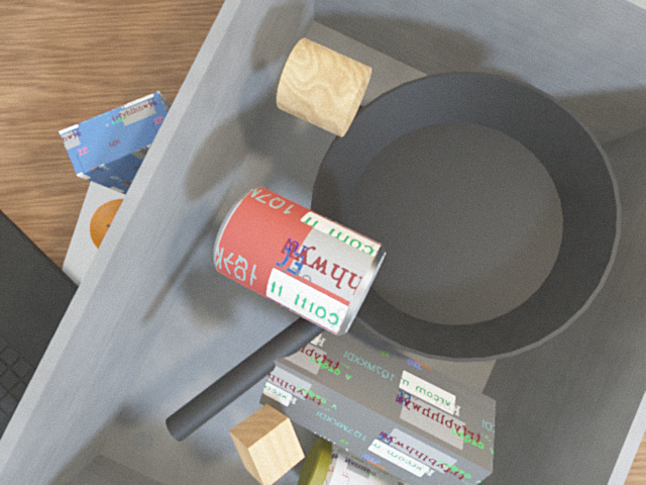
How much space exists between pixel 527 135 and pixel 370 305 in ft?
0.664

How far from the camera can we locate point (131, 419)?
0.499 metres

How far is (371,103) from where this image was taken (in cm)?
37.3

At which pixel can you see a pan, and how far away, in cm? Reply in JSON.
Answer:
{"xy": [458, 224], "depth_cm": 38.2}

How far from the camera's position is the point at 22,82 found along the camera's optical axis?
521 mm

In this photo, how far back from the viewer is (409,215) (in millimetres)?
392

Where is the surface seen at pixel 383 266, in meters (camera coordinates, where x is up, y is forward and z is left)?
(-0.022, 0.389, -0.055)

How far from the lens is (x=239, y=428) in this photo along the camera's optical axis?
35.7 cm

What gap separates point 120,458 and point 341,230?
40.8cm

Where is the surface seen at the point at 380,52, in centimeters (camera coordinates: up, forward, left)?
(23.8, 53.4, -7.1)

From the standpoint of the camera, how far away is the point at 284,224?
0.965ft

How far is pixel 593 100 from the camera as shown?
441mm

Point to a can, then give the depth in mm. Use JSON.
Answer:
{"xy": [297, 258], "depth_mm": 286}

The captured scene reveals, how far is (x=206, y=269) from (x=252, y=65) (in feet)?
0.788

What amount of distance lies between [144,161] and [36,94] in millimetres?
337

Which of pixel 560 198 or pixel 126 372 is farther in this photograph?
pixel 126 372

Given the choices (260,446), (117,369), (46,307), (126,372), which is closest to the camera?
(260,446)

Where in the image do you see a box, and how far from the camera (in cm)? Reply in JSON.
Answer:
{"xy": [386, 409], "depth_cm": 33.5}

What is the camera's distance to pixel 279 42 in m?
0.440

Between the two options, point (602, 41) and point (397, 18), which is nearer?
point (602, 41)

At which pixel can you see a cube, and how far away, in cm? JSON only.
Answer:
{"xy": [266, 445], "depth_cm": 33.7}
